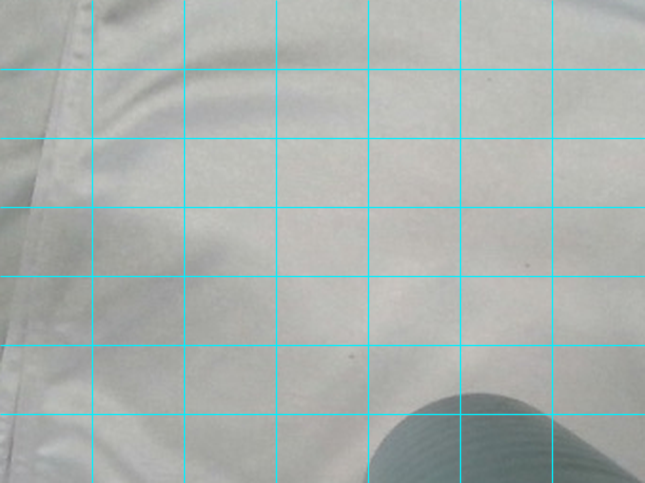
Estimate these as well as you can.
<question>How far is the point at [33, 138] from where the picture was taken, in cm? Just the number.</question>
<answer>37.2</answer>
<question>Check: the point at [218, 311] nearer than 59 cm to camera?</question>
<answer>Yes.</answer>
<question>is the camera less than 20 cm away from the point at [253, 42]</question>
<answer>No.</answer>
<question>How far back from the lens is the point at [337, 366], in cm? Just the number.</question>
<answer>38.5</answer>
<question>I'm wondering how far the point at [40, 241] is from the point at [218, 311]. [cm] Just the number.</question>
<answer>9.2</answer>
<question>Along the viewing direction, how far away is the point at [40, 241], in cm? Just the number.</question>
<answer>37.8</answer>
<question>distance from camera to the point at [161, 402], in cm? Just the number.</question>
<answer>39.0</answer>
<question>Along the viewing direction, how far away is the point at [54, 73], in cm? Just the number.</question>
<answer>36.7</answer>
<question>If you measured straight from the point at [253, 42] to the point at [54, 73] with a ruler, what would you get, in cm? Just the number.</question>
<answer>9.4</answer>
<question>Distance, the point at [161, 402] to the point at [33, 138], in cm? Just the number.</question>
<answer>14.4</answer>
